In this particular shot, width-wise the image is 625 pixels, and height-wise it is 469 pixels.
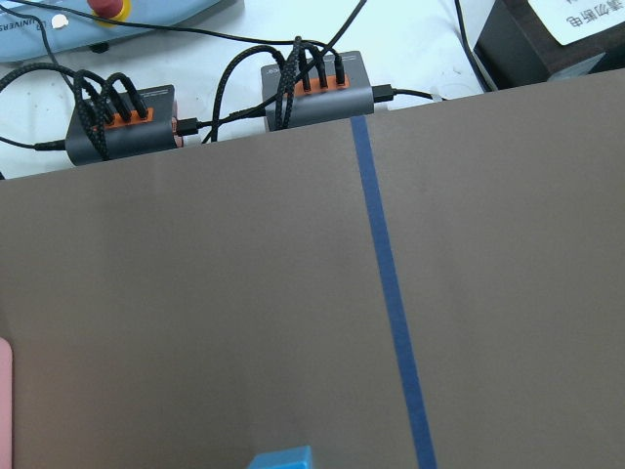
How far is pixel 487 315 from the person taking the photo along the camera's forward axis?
0.268m

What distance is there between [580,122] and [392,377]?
207 millimetres

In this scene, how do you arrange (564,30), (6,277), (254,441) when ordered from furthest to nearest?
(564,30) > (6,277) > (254,441)

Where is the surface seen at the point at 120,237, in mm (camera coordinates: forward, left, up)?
(290, 124, -3)

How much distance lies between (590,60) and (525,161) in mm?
133

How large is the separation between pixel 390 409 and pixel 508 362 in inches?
2.91

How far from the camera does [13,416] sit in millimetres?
263

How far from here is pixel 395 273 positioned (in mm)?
277

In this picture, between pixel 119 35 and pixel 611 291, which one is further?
pixel 119 35

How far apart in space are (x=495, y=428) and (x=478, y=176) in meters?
0.151

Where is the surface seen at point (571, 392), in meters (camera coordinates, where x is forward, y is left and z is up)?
(0.255, -0.146, -0.090)

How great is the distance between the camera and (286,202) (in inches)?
11.48

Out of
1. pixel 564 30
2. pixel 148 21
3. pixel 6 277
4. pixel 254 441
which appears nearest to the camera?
pixel 254 441

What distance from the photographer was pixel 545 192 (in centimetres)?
28.6

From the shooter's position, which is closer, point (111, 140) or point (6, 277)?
point (6, 277)

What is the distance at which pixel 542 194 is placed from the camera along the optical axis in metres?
0.285

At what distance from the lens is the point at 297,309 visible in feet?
0.898

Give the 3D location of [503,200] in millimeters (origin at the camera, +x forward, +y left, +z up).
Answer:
(285, -120, 20)

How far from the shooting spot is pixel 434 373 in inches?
10.26

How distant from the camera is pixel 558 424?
9.88 inches

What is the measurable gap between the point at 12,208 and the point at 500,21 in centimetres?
39.9

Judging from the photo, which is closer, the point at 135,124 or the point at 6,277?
the point at 6,277

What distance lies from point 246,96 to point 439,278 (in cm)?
26.1
